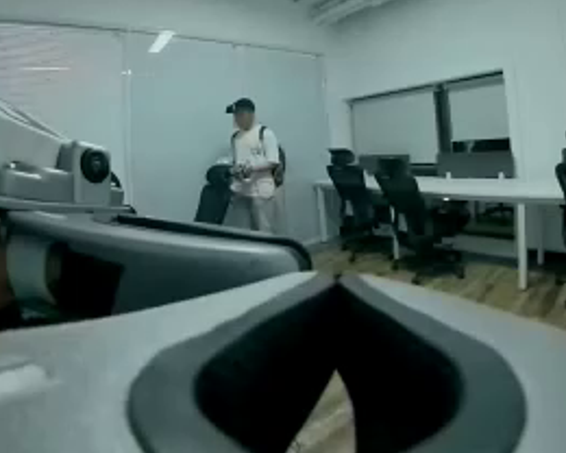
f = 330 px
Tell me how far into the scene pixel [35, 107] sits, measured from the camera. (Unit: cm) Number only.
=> 243.8
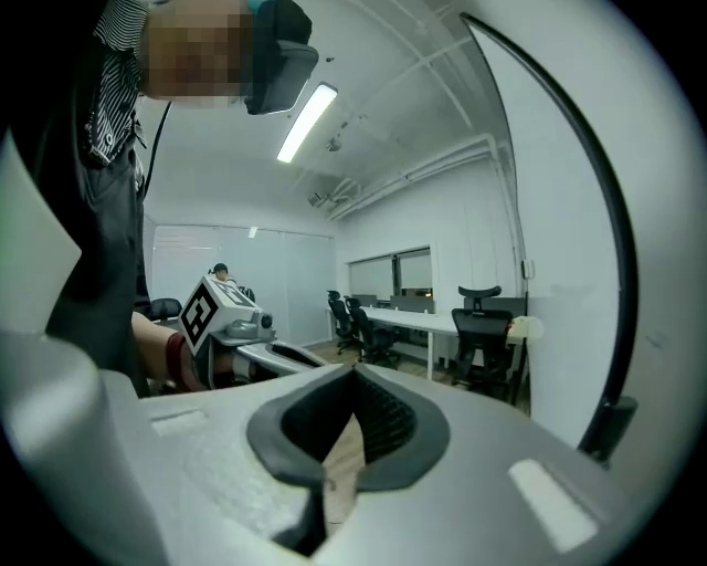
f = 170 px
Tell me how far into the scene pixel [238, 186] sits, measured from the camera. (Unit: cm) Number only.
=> 263.4
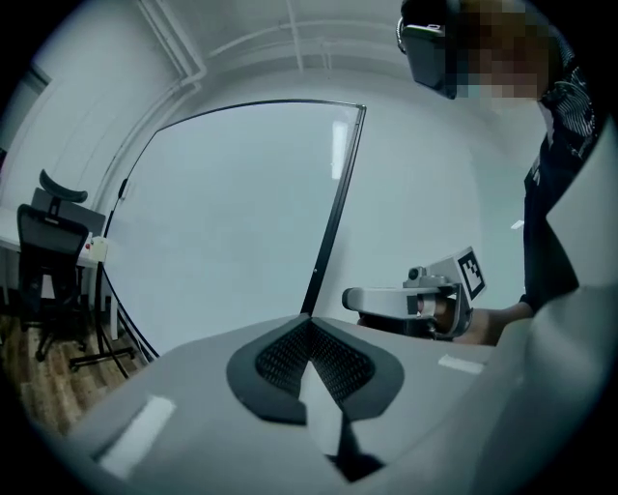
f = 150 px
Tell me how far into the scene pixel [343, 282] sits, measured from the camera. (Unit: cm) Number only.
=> 63.7
